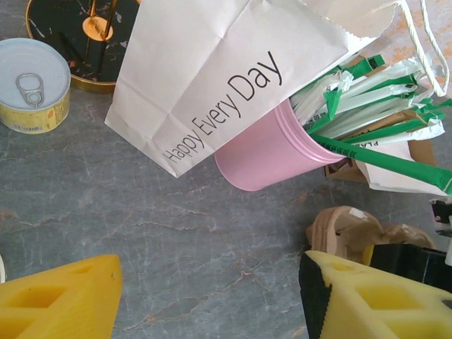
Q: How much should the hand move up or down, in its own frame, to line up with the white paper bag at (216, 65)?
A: 40mm up
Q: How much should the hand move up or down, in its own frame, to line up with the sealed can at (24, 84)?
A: 13mm up
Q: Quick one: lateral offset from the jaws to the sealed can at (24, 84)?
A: 170mm to the left
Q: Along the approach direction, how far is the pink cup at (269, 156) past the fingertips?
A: approximately 222mm
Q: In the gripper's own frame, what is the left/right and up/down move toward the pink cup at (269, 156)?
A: 65mm to the right, 68mm down
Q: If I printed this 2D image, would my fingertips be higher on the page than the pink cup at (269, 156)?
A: no
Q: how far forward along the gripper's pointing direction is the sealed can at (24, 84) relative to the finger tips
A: approximately 204mm
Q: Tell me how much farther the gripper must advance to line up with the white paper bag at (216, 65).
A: approximately 137mm
